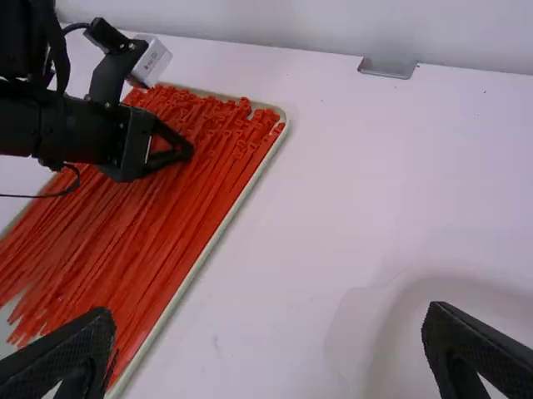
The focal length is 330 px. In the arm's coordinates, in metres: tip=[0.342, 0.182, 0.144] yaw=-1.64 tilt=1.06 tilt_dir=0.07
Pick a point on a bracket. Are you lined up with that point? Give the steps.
Bracket: pixel (387, 68)
Spot straight below the gripper: (328, 380)
Error right in the image: about 0.107 m
Error up in the image: about 0.337 m
Image right, in the arm's axes = (cos(yaw), sin(yaw)) = (cos(-1.64), sin(-1.64)) = (-0.069, -0.998)
Image up, in the arm's axes = (-sin(yaw), cos(yaw)) = (0.998, -0.069)
Move = error right * image right + error up * image up = 0.107 * (-0.069, -0.998) + 0.337 * (0.998, -0.069) = (0.329, -0.130) m
New position = tip + move = (0.342, 0.182) + (0.329, -0.130) = (0.671, 0.052) m
Distance to move = sqrt(0.329^2 + (-0.130)^2) = 0.354 m
Lined up (within 0.02 m)? 0.354 >= 0.02, so no
